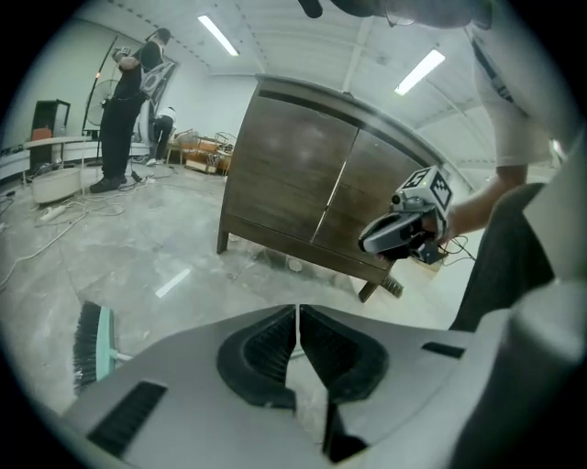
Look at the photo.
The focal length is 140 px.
[INFO] point (196,147) depth from viewpoint (inches): 105.5
[INFO] point (313,247) depth from viewpoint (inches): 21.5
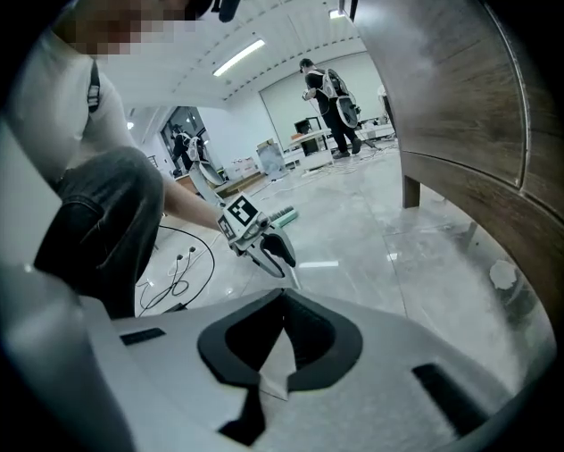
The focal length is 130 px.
[INFO] point (303,131) depth from viewpoint (inches): 122.3
[INFO] point (207,139) depth from viewpoint (inches): 182.3
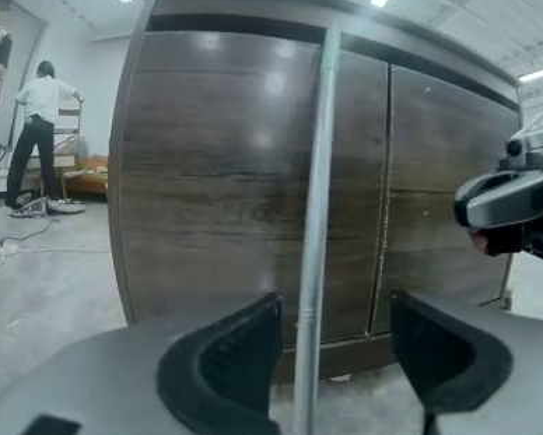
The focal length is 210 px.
[INFO] point (433,207) depth from viewpoint (inches): 10.9
[INFO] point (344,312) depth from viewpoint (inches): 12.3
